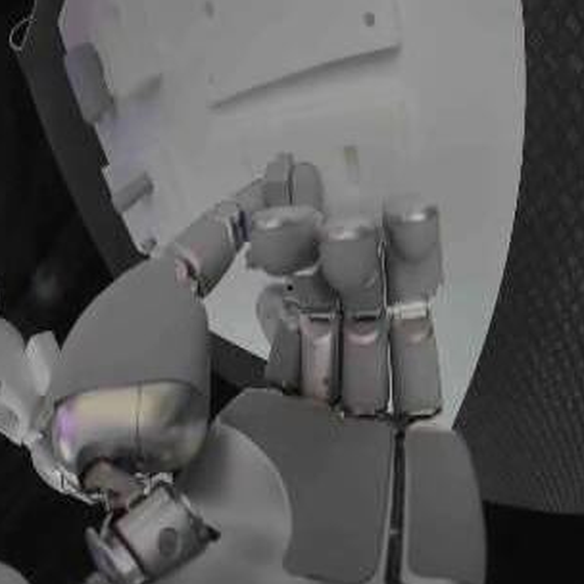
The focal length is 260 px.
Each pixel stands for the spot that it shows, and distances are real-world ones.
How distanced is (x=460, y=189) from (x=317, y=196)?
6.9cm

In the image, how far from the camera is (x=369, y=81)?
0.096 m

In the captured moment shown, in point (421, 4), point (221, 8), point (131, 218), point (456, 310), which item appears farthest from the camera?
point (131, 218)

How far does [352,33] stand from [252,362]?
12.37 inches

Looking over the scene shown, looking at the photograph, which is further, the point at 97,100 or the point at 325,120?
the point at 97,100

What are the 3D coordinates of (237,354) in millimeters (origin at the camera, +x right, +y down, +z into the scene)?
(-75, 71, 358)

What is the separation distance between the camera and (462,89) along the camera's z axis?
0.080 meters

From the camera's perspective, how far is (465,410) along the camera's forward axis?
18.5 centimetres

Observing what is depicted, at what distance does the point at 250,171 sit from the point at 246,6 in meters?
0.076

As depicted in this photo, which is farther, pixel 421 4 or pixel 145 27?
pixel 145 27

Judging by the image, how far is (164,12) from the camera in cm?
10.9

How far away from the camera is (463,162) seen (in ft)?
0.316

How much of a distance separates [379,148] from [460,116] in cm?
3.8

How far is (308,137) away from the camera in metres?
0.118

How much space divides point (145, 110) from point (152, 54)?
1.95 inches

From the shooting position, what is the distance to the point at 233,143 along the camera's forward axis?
0.473 feet

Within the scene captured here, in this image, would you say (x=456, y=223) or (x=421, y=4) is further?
(x=456, y=223)

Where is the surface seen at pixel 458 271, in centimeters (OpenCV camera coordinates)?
(9.0, -0.6, 12.7)

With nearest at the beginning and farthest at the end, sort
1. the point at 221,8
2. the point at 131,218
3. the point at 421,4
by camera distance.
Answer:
the point at 421,4 < the point at 221,8 < the point at 131,218

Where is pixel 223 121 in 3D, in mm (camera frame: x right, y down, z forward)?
(-41, -84, 142)

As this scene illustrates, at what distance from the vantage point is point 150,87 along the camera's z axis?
150 mm

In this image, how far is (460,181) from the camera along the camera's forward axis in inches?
4.01

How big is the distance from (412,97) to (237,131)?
0.097 metres
